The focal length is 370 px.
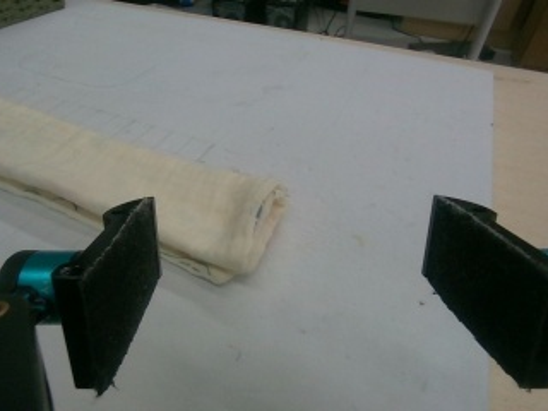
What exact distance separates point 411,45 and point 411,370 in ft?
7.941

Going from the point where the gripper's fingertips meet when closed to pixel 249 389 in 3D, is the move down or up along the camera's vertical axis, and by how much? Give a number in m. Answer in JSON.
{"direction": "down", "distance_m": 0.071}

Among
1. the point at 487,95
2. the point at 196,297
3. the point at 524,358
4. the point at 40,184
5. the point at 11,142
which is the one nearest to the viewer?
the point at 524,358

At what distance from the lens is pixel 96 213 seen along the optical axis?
0.206 m

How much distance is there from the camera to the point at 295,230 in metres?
0.225

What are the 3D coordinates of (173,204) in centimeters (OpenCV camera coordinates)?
(-5.9, -0.1, 21.5)

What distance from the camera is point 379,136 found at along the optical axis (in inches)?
12.05

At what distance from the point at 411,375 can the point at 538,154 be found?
0.252 metres

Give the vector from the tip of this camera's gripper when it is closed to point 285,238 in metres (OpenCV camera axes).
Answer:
(0.004, 0.013, 0.107)

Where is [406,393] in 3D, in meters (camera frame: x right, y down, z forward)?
(0.056, 0.079, 0.160)

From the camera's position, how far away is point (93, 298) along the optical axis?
0.226ft

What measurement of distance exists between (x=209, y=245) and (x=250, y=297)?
3.4 cm

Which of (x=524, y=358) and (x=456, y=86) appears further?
(x=456, y=86)

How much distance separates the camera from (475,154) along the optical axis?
0.960 ft

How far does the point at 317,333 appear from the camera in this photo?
17.7cm

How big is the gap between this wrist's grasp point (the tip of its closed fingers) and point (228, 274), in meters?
0.086

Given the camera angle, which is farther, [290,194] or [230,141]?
[230,141]

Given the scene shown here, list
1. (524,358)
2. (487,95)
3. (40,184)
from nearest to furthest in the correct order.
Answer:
(524,358) → (40,184) → (487,95)

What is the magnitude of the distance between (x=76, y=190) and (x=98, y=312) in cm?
16.2

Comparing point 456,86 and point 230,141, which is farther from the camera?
point 456,86

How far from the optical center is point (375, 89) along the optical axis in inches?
14.50

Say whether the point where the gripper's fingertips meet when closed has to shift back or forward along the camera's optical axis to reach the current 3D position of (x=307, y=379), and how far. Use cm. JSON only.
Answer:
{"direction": "forward", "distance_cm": 4.8}

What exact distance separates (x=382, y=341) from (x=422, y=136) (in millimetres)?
192

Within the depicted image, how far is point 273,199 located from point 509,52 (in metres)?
2.521

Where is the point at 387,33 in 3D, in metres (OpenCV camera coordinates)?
(0.743, -1.129, 2.473)

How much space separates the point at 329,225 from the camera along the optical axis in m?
0.230

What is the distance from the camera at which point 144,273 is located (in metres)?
0.095
